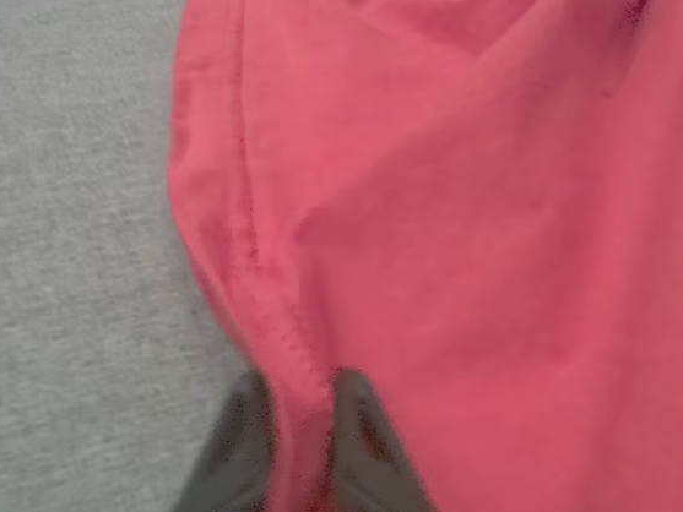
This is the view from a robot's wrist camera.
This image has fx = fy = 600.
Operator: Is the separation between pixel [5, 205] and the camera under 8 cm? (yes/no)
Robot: No
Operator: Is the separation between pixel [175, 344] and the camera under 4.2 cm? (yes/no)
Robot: No
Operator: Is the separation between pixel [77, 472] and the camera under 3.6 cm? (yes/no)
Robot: No
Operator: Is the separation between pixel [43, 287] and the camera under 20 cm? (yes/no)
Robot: Yes
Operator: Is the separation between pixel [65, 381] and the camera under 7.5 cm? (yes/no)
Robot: No
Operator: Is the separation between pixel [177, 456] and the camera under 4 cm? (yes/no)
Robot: No
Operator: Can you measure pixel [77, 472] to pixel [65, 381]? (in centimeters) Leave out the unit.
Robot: 1.6
